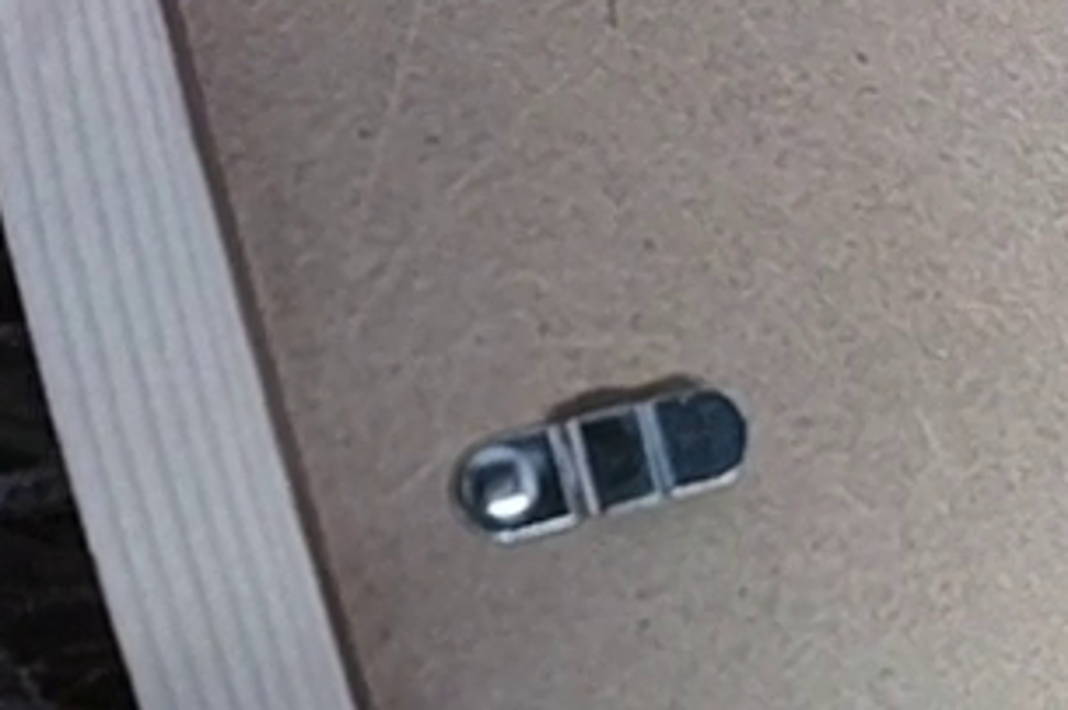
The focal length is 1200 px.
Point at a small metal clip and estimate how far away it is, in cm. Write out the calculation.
Pixel: (656, 449)
Endpoints: (457, 502), (743, 421)
Apparent span = √((743 − 457)² + (502 − 421)²) = 297 px
Actual span ≈ 2.6 cm
Depth = focal length × actual span / apparent span = 1200 × 2.6 / 297 = 10.5 cm
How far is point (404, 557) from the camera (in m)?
0.098
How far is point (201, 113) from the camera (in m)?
0.095
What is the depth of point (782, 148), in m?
0.106
